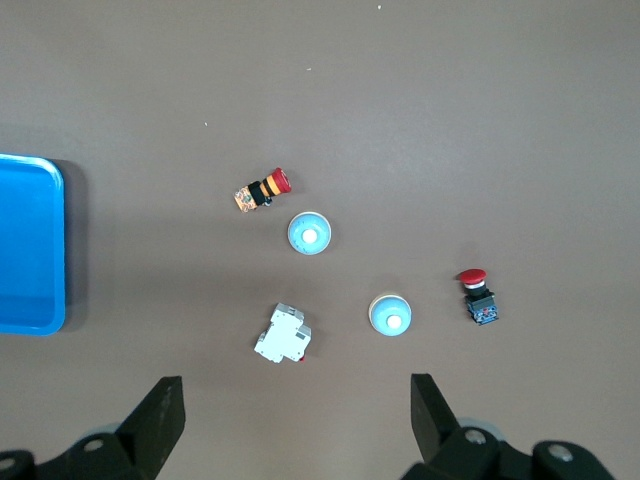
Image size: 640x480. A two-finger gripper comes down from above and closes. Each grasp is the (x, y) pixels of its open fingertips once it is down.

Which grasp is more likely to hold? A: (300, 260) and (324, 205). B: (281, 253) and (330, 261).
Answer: A

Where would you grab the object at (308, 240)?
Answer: [[283, 225], [336, 239]]

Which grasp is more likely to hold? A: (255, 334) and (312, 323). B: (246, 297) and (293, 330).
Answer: A

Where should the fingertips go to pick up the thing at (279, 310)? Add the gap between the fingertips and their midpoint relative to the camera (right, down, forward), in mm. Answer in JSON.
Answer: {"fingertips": [[264, 321], [312, 346]], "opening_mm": 83, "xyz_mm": [-52, 142, 596]}

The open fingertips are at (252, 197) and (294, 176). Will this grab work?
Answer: No

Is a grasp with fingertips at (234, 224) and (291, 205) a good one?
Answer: No

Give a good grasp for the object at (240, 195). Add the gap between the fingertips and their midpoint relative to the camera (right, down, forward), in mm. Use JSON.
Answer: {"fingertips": [[254, 174], [274, 209]], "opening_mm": 58, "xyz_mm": [-84, -71, 563]}

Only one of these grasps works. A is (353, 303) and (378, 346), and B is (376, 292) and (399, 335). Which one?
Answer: B

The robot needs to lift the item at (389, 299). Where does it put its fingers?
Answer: [[365, 324], [413, 301]]

